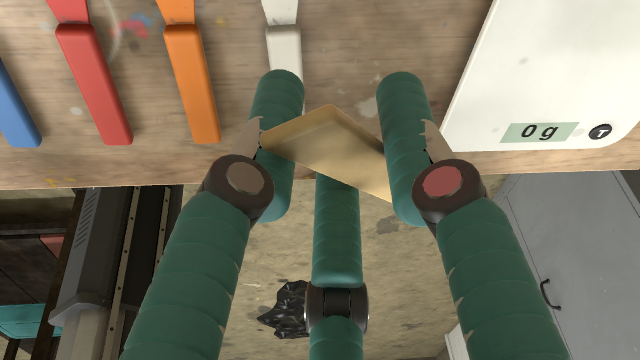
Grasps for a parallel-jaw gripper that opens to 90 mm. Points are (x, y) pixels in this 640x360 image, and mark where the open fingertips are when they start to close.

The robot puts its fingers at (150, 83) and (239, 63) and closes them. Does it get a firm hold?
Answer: Yes

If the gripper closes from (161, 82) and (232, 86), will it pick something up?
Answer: Yes

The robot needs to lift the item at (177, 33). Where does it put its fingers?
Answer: [[163, 84], [227, 81]]

